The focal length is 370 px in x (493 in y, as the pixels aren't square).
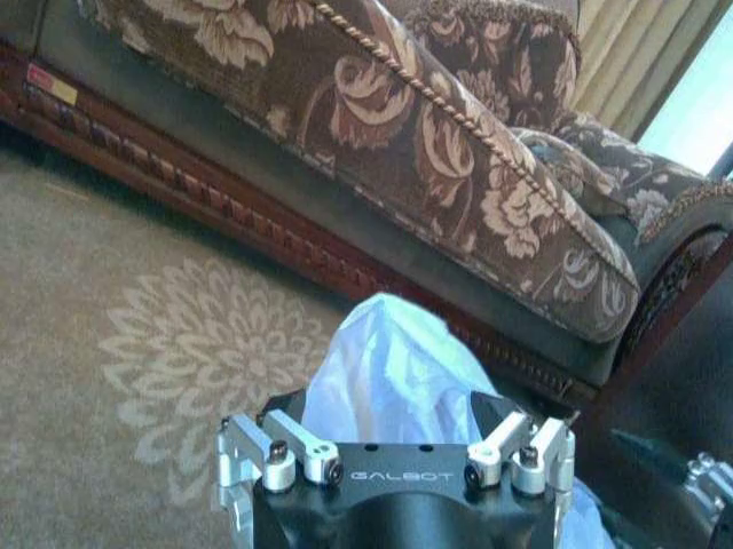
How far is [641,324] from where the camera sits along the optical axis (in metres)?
1.122

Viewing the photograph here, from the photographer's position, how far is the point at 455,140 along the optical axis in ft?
2.149

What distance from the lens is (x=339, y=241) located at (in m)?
0.755

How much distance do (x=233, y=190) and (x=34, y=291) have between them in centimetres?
28.9

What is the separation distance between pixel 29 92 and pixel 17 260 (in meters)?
0.178

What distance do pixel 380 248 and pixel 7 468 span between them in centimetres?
59.8

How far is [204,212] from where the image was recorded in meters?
0.651

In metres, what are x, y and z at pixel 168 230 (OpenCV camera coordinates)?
(-0.391, -0.068, 0.714)

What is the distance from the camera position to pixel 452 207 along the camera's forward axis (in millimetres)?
690

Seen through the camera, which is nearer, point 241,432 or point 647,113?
point 241,432

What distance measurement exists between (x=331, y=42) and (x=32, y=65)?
1.343 feet

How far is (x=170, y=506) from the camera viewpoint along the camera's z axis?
1.368 ft

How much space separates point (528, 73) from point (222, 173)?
118.6cm

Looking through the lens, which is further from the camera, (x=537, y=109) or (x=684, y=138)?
(x=684, y=138)

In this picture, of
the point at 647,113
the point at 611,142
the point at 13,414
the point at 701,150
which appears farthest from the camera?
the point at 647,113

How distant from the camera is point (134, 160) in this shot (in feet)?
1.925

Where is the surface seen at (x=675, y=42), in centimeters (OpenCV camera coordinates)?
(207.7, -120.8, 255.0)

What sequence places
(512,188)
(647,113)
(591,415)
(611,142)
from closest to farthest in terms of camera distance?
(591,415)
(512,188)
(611,142)
(647,113)

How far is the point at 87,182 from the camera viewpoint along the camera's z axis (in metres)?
0.664

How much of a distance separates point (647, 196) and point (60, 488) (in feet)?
4.571

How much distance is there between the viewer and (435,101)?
0.627 metres

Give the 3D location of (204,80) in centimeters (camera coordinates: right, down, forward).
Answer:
(-22.9, -20.2, 50.7)

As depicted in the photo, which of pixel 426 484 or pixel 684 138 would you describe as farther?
pixel 684 138
